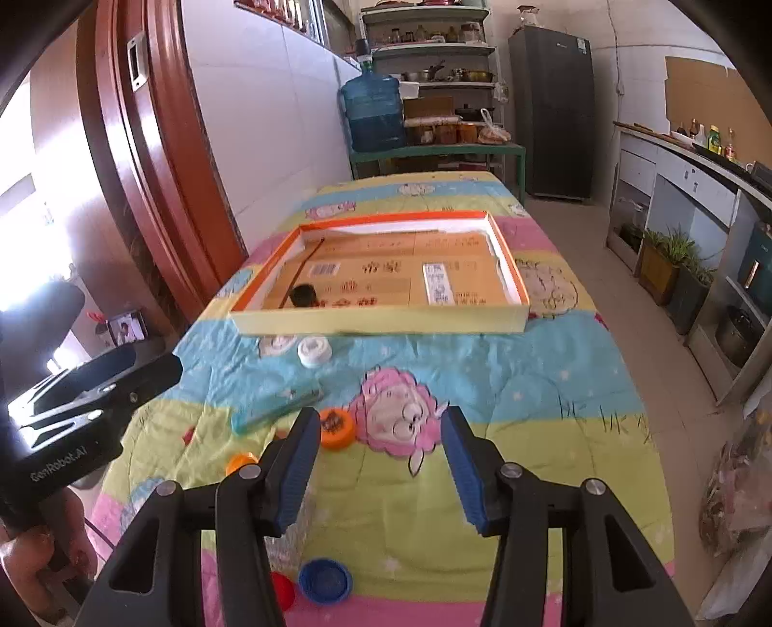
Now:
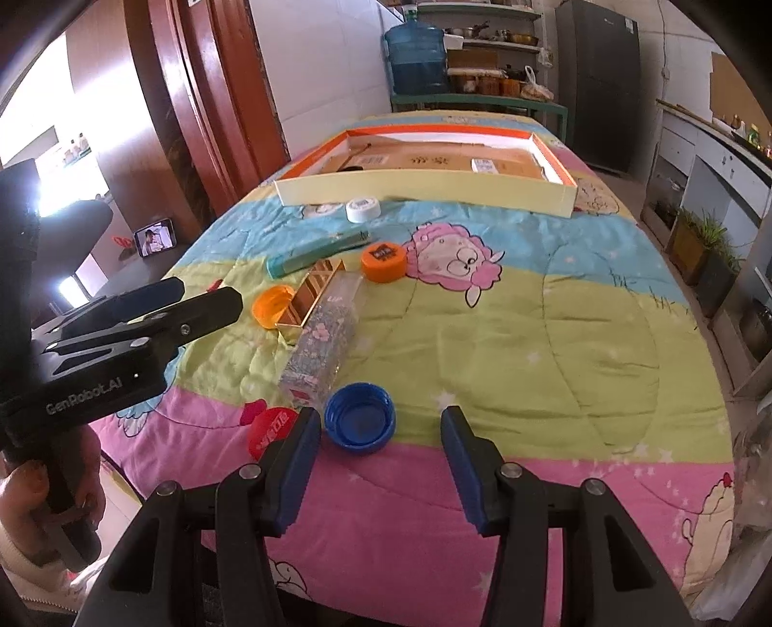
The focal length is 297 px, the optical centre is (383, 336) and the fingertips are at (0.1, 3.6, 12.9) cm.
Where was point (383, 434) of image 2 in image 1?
[344, 592]
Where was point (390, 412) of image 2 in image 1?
[348, 580]
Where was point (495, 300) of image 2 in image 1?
[436, 466]
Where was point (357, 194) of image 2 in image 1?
[308, 330]
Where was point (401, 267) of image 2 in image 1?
[350, 436]
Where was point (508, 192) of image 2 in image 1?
[457, 320]
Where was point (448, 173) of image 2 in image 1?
[395, 309]
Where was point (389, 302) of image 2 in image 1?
[342, 471]
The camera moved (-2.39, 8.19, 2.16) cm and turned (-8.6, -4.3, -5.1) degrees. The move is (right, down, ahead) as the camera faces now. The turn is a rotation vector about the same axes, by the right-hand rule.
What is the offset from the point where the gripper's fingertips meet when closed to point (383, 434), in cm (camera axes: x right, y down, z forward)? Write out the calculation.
Match in image 1: (344, 592)
Lens distortion: too large to triangulate
Estimated depth ≈ 11.8 cm
Right of the camera = (x − centre x) × depth ÷ focal length = (383 − 383) × 11.8 ÷ 297 = 0.0 cm
Down from the camera = (y − centre y) × depth ÷ focal length = (434 − 336) × 11.8 ÷ 297 = 3.9 cm
From the fingertips = (right, down, depth) − fingertips = (0.0, 3.9, 11.8) − (0.1, 3.6, 12.9) = (-0.1, 0.3, -1.1) cm
Between the fingers? yes
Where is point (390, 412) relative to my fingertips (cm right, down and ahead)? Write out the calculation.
Match in image 1: (348, 580)
Lens distortion: too large to triangulate
Estimated depth ≈ 12.0 cm
Right of the camera = (x − centre x) × depth ÷ focal length = (390 − 383) × 12.0 ÷ 297 = 0.3 cm
Down from the camera = (y − centre y) × depth ÷ focal length = (412 − 336) × 12.0 ÷ 297 = 3.1 cm
From the fingertips = (right, down, depth) − fingertips = (0.3, 3.1, 12.0) − (0.1, 3.6, 12.9) = (0.2, -0.5, -0.9) cm
Between the fingers? yes
